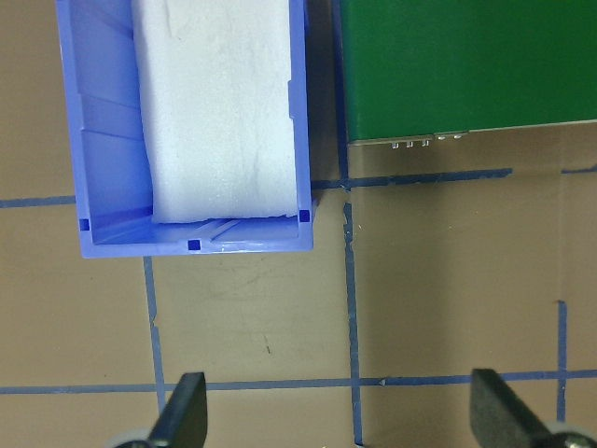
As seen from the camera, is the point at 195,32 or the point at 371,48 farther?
the point at 195,32

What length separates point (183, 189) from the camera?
1.542 ft

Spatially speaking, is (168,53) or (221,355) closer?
(168,53)

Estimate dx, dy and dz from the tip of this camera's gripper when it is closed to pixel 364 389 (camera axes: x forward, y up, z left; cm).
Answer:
(36.2, -14.0, -6.4)

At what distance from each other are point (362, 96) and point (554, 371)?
389 mm

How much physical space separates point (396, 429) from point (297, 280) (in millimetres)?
220

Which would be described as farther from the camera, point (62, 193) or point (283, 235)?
point (62, 193)

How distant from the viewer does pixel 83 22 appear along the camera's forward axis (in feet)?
1.226

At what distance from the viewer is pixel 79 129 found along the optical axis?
1.198 feet

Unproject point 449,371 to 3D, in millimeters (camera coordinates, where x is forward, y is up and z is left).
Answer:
(512, -172, -175)

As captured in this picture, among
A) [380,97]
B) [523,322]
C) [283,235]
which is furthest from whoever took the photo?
[523,322]

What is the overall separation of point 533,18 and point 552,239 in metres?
0.236

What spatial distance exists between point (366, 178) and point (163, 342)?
1.029 ft

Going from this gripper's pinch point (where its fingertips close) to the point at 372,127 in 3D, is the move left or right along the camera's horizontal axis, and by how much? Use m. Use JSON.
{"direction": "right", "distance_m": 0.055}

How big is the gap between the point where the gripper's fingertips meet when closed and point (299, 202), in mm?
213

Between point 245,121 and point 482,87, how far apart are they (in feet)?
0.770

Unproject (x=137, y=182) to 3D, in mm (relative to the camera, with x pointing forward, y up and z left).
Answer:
(457, 46, 173)

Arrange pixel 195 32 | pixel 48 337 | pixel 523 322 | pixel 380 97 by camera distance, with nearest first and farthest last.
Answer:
pixel 380 97 → pixel 195 32 → pixel 523 322 → pixel 48 337

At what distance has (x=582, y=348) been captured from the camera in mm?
499

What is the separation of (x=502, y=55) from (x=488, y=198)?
6.11 inches

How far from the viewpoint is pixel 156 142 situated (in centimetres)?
46.5

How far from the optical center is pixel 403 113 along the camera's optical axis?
0.406 m

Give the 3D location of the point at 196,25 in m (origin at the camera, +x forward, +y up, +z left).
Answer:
(0.449, 0.208, 0.109)

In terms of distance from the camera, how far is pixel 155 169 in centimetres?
46.9

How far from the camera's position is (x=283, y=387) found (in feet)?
1.732

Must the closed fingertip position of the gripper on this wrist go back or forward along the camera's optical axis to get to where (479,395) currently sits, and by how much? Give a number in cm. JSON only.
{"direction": "back", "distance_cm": 2.4}

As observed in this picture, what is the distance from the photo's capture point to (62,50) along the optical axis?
0.358m
